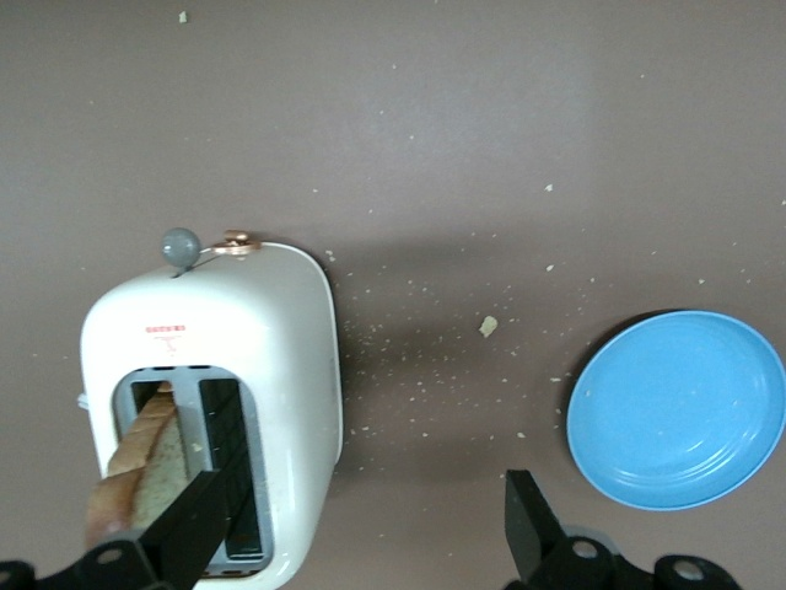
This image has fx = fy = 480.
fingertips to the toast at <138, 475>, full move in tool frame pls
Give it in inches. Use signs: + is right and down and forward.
-4.8, 1.3, 2.9
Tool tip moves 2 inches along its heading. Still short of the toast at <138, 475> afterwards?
yes
